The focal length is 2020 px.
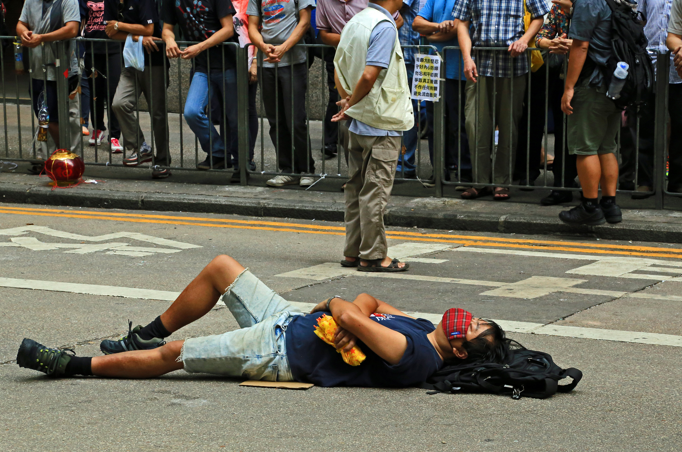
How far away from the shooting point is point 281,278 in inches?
543

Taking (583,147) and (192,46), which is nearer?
(583,147)

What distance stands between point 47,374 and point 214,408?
3.81 feet

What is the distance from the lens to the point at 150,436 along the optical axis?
7861mm

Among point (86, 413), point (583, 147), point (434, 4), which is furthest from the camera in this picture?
point (434, 4)

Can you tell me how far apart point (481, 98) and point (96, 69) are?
228 inches

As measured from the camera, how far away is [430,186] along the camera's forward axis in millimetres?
19689

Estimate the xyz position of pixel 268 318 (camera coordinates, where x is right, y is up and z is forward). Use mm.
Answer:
(-329, -422, 9233)

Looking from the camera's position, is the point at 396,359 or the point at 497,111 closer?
the point at 396,359

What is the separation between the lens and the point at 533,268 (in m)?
14.5

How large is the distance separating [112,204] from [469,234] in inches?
175

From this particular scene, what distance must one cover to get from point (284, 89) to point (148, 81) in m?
1.81

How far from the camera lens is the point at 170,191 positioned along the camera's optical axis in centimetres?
2055

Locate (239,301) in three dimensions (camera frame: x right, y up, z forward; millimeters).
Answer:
(-478, -358, 9546)

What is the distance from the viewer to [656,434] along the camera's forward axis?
26.0 ft

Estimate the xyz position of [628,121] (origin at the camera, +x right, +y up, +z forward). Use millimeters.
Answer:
(2574, 931, 18128)

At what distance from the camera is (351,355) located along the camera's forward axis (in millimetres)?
8850

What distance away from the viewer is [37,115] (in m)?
22.2

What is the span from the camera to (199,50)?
20.1 meters

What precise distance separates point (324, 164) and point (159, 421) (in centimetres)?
1213

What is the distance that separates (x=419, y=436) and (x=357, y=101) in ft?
21.0

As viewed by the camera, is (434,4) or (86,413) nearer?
(86,413)

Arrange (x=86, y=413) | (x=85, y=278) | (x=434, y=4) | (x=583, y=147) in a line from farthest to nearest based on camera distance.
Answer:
(x=434, y=4)
(x=583, y=147)
(x=85, y=278)
(x=86, y=413)
